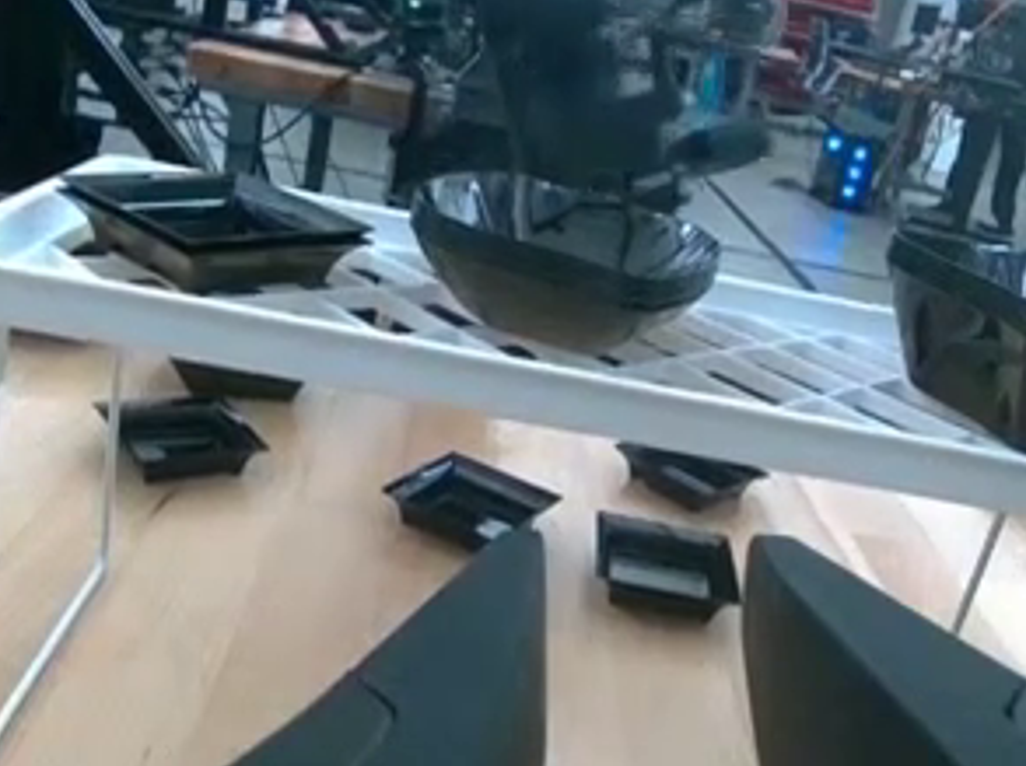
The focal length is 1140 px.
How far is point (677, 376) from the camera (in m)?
0.293
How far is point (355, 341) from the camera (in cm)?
25.8
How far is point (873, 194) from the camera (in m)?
4.154
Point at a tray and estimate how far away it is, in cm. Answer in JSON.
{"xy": [663, 564], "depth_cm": 49.7}
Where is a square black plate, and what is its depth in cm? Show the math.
Pixel: (460, 498)
Edges: (399, 475), (519, 523)
Size in pixels = sqrt((519 - 399)^2 + (523 - 475)^2) = 129 px
Physical size ≈ 5.8 cm
Distance from the camera = focal length * physical size / size in pixels = 1140 * 5.8 / 129 = 51.3 cm
